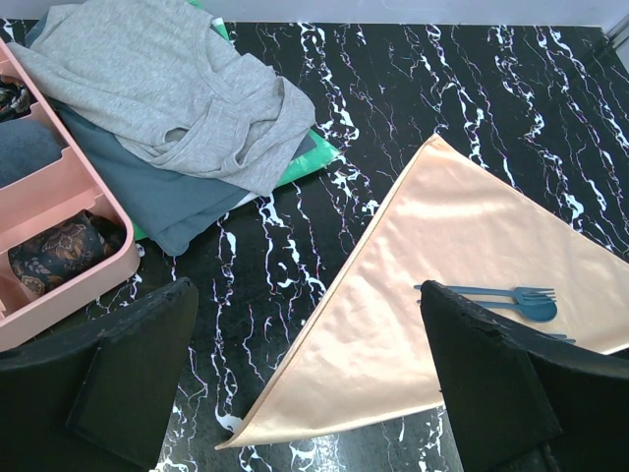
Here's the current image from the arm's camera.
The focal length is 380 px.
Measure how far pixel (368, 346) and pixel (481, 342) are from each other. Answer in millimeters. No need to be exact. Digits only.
337
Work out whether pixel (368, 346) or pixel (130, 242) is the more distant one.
pixel (368, 346)
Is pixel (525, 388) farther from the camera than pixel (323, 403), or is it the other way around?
pixel (323, 403)
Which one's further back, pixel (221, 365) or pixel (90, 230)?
pixel (221, 365)
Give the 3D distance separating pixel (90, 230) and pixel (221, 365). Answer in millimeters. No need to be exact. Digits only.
179
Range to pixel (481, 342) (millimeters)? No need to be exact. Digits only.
100
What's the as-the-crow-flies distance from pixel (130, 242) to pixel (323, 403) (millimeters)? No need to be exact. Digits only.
245
